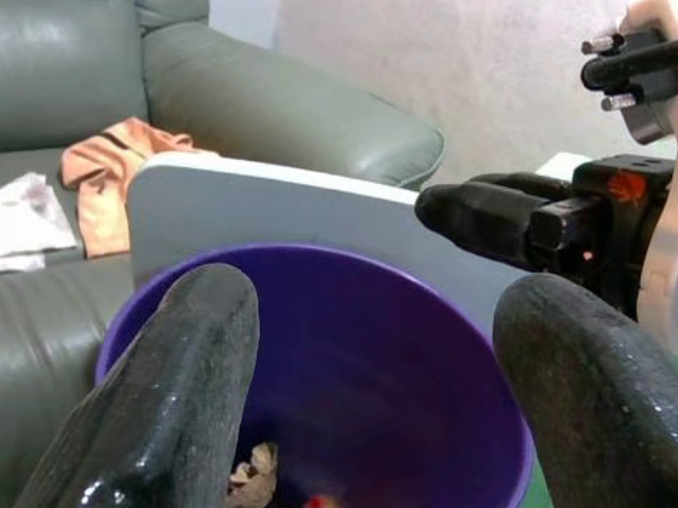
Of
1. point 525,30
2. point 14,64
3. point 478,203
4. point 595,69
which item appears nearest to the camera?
point 595,69

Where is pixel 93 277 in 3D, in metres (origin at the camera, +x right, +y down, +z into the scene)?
(-0.264, 0.026, 0.623)

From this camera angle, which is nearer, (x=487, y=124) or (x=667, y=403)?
(x=667, y=403)

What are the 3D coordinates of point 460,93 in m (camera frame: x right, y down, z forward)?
(0.237, -0.312, 1.124)

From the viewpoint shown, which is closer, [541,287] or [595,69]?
[541,287]

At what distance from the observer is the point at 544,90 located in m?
1.00

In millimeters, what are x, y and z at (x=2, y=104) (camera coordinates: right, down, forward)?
(-482, -214, 823)

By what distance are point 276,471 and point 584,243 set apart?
17.60 inches

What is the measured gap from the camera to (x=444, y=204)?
0.24 meters

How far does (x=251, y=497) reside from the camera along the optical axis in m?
0.53

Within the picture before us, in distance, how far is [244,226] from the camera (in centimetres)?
48.3

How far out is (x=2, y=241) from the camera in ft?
2.15

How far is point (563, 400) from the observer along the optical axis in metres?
0.08

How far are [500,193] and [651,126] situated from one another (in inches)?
2.23

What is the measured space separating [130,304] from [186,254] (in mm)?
116

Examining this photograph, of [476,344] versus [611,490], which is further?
[476,344]

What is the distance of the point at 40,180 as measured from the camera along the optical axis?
2.521 feet

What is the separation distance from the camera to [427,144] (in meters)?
0.83

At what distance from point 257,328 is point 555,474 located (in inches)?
2.09

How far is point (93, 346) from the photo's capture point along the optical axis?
1.802ft

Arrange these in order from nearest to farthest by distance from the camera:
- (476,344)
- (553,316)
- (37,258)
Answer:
1. (553,316)
2. (476,344)
3. (37,258)

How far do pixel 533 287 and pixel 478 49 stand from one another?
42.68 inches

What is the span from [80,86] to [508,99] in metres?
0.73
